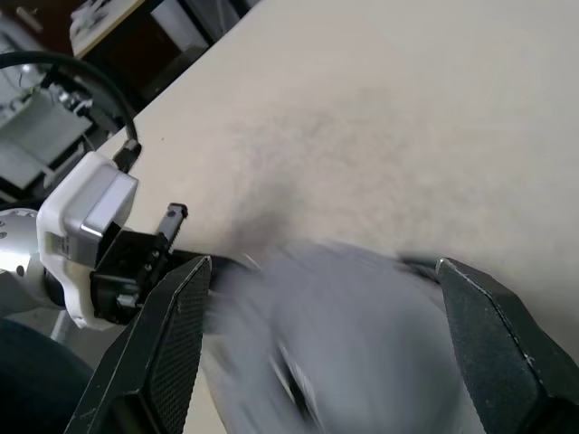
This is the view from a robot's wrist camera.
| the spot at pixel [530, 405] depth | 0.063m. |
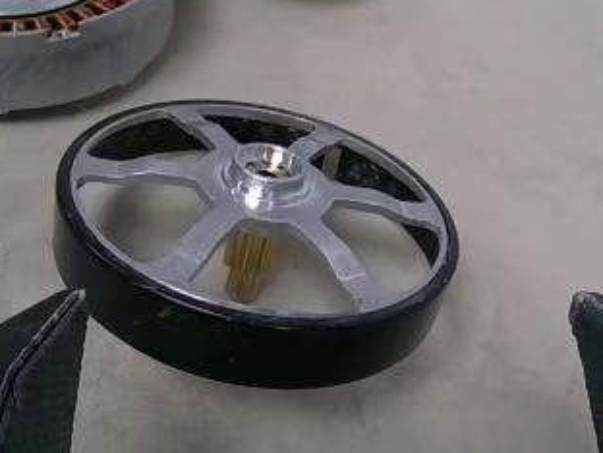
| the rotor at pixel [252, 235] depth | 0.146m. |
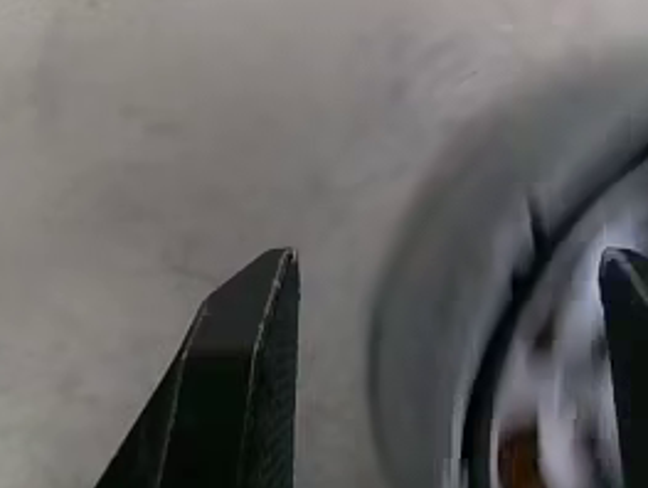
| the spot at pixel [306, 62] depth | 0.133m. |
